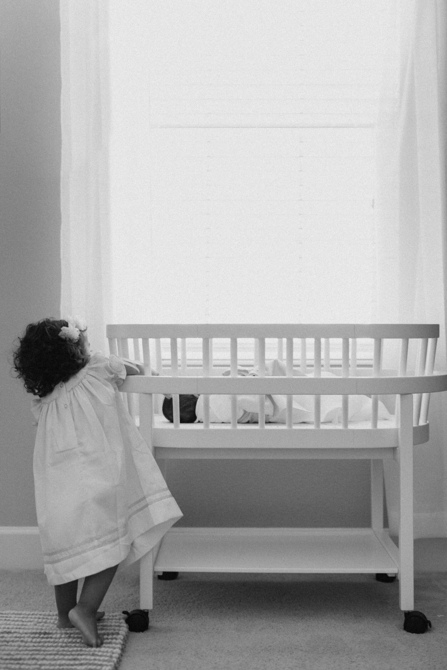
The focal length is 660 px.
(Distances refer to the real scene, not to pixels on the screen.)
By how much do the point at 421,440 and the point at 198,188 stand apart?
1054 mm

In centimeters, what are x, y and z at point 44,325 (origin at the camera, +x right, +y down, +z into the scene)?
(-39, -2, 142)

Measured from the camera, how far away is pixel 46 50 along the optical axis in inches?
79.1

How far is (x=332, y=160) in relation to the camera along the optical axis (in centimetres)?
209

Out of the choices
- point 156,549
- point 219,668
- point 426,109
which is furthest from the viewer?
point 426,109

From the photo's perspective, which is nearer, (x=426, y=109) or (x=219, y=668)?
(x=219, y=668)

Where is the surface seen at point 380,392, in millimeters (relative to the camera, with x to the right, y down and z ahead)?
(335, 123, 1401)

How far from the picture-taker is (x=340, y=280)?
2.07 m

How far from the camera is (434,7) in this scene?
1.85m

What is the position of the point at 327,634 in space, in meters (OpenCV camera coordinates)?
(0.23, 0.66, 1.46)

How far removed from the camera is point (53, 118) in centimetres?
201

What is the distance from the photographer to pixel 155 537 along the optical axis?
1.47 meters

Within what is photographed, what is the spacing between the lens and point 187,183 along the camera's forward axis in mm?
2090

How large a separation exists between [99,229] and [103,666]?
3.66 feet

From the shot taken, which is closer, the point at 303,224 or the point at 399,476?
the point at 399,476

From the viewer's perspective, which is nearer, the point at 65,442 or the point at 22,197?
the point at 65,442

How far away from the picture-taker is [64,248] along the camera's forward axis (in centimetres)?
188

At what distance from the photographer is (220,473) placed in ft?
6.58

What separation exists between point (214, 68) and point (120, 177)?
49 centimetres

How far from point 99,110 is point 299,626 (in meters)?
1.46

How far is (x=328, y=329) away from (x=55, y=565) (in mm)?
760

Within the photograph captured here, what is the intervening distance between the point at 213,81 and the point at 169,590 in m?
1.50

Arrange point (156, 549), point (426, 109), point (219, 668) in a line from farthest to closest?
point (426, 109) → point (156, 549) → point (219, 668)
